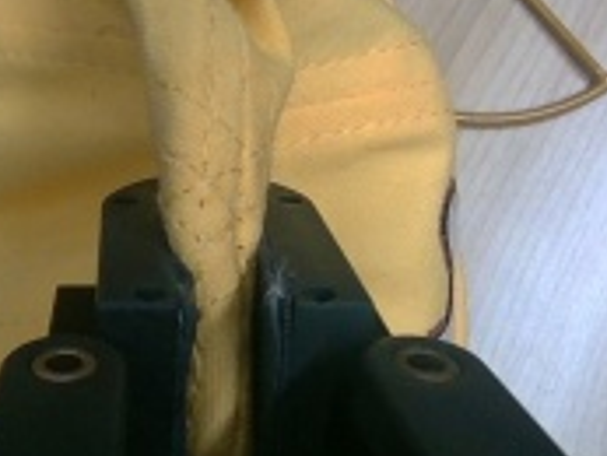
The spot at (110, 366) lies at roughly 3 inches from the camera.
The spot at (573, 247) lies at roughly 13 inches from the camera.
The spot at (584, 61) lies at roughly 13 inches from the camera.
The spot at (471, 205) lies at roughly 13 inches from the camera.
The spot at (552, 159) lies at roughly 13 inches from the camera.
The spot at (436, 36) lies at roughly 13 inches from the camera.
